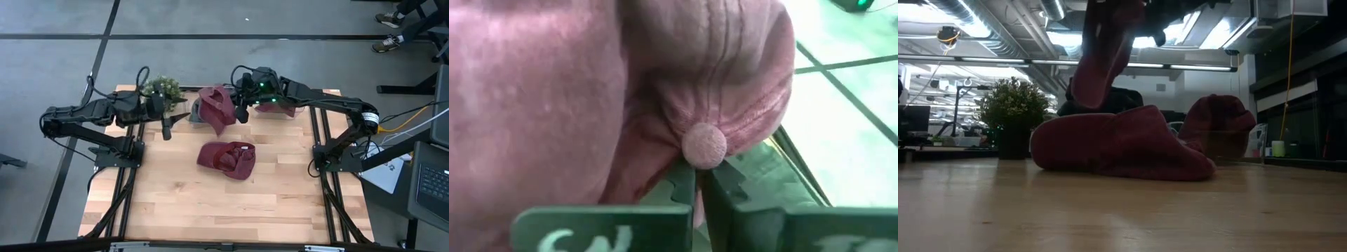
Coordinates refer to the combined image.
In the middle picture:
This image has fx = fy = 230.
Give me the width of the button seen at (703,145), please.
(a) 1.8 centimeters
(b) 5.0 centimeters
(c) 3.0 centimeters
a
